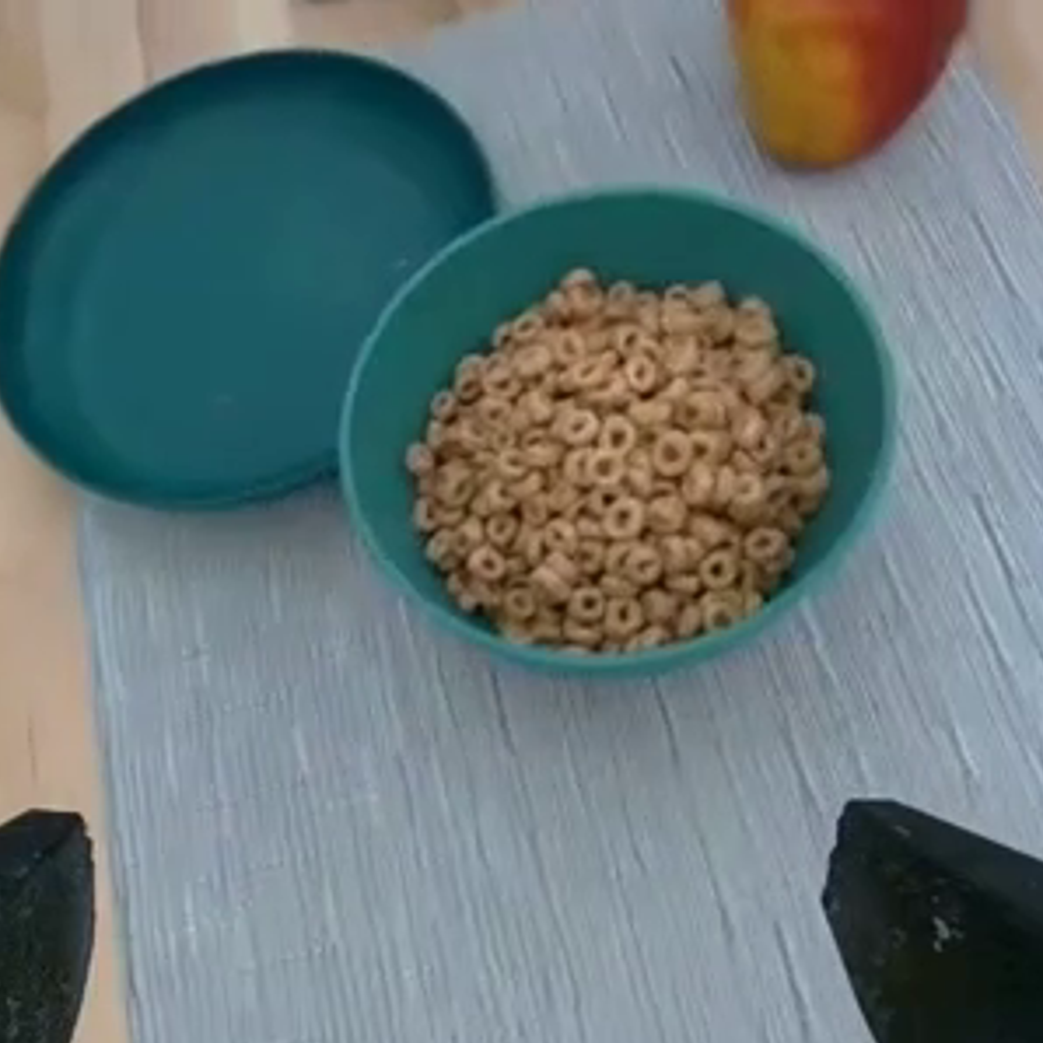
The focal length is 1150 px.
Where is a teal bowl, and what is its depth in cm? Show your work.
Location: (663, 239)
Opposite edges: (341, 432), (894, 432)
Apparent size = 894 - 341 = 553 px
Real size ≈ 15.1 cm
Depth = focal length * real size / apparent size = 1150 * 15.1 / 553 = 31.4 cm
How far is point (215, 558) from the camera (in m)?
0.411
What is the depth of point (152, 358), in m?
0.443
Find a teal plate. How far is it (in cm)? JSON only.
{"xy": [225, 229], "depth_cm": 45.6}
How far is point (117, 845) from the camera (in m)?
0.381
